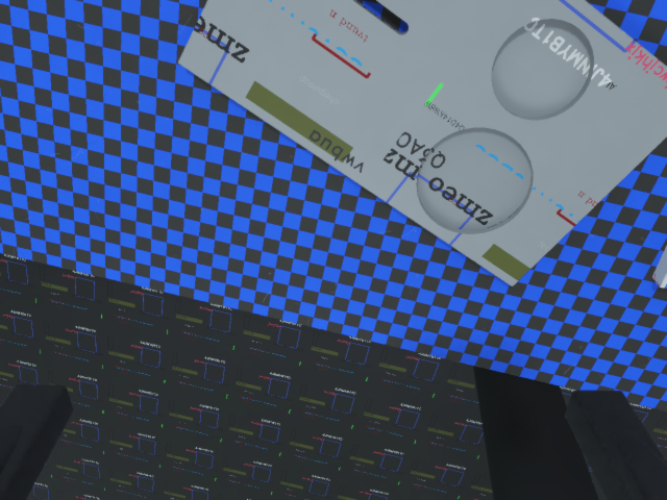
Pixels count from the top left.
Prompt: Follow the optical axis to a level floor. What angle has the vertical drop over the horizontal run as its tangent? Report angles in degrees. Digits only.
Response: 61

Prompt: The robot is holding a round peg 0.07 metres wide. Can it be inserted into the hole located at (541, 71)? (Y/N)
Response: N

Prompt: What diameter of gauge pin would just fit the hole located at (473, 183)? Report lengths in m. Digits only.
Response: 0.05

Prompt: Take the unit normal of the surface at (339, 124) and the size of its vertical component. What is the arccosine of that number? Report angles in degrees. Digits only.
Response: 0

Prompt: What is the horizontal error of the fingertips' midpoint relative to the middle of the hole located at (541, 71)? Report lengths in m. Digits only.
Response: 0.08

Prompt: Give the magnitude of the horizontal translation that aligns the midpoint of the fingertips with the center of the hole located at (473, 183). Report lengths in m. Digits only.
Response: 0.05

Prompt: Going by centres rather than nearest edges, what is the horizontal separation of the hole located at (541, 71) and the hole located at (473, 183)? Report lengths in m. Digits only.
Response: 0.06

